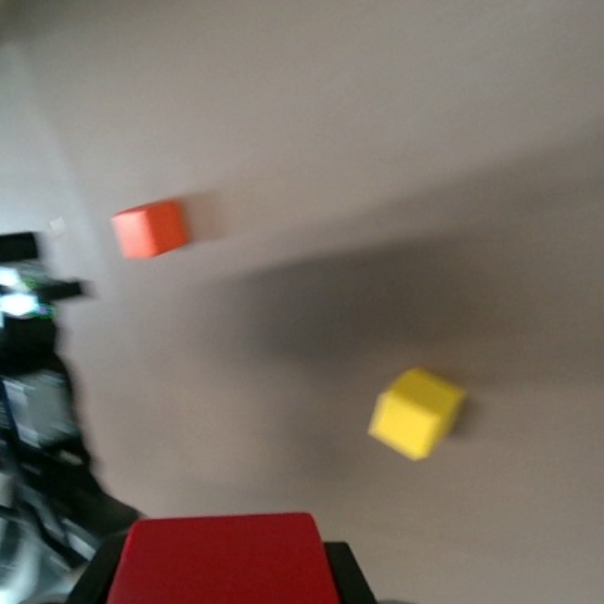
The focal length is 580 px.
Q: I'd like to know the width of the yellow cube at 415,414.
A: around 7.2 centimeters
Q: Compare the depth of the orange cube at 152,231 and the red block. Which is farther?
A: the orange cube
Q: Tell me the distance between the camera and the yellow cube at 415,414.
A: around 46.6 centimeters
